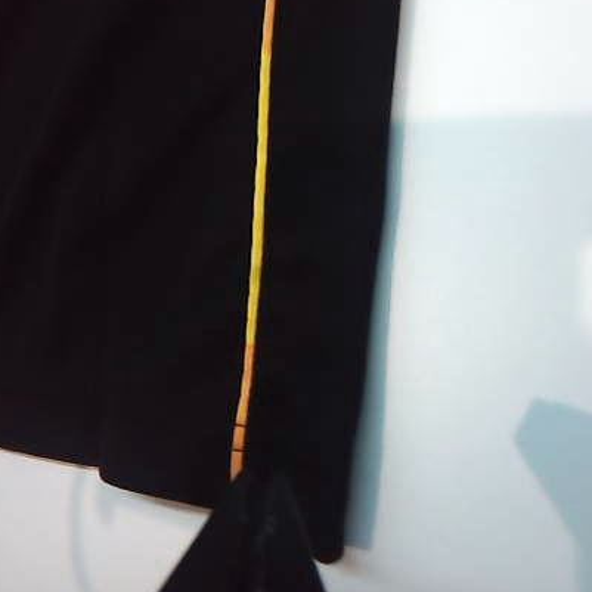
(1) Say whether the black cloth at column 56, row 40 is left of the gripper.
(A) Yes (B) No
Solution: (A)
(2) Measured only along the gripper's pointing direction, how far away from the fingertips is the black cloth at column 56, row 40?
(A) 17 centimeters (B) 24 centimeters
Solution: (A)
